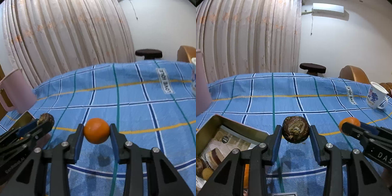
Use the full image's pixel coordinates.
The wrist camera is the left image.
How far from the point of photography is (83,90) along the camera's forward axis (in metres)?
0.318

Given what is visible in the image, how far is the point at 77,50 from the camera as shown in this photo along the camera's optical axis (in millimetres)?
1150

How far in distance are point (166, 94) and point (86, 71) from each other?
0.918 feet

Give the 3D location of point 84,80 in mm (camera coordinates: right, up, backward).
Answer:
(-48, 64, -327)

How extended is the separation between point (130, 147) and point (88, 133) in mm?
54

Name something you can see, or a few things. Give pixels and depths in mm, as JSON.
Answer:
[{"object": "orange", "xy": [96, 130], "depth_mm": 102}]

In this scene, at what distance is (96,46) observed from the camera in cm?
128.5

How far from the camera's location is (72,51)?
1.095m

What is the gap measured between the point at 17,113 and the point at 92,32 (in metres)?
1.416

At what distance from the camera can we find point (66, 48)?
1.048m

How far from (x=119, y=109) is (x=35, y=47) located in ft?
3.541

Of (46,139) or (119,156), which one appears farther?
(46,139)

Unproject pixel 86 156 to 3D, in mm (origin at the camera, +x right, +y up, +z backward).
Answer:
(-19, -99, -134)

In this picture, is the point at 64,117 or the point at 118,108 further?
the point at 64,117

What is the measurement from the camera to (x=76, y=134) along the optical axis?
0.090m

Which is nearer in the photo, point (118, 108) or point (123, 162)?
point (123, 162)

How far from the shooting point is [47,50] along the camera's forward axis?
0.838 metres

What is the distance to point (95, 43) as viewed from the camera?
4.129 ft
